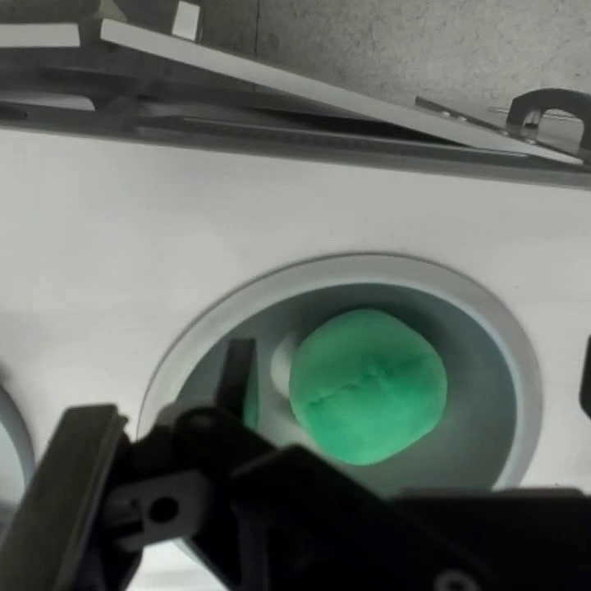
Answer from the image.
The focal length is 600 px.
The sink lies at roughly 0.21m from the camera.
The width across the green sponge works out to 0.06m.
The scene depth at the green sponge is 0.21m.
